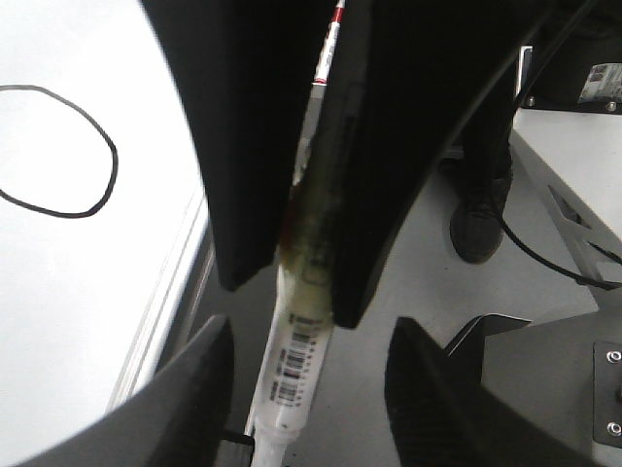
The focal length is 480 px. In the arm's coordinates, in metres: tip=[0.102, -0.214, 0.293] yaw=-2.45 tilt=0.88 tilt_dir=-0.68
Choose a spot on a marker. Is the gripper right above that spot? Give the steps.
Marker: pixel (293, 366)
Where the gripper would land: (309, 350)
Offset right in the image ≈ -0.002 m
Offset up in the image ≈ -0.006 m
Image right, in the arm's axes = (cos(yaw), sin(yaw)) = (cos(-2.45), sin(-2.45)) = (-0.770, -0.638)
Image up, in the arm's axes = (-sin(yaw), cos(yaw)) = (0.638, -0.770)
Move = offset right × image right + offset up × image up = -0.002 × (-0.770, -0.638) + (-0.006) × (0.638, -0.770) = (-0.002, 0.006) m
Goal = tip + move = (0.102, -0.214) + (-0.002, 0.006) = (0.100, -0.208) m
Distance to move = √((-0.002)² + 0.006²) = 0.006 m
Lined up (within 0.02 m)? 0.006 < 0.02, so yes
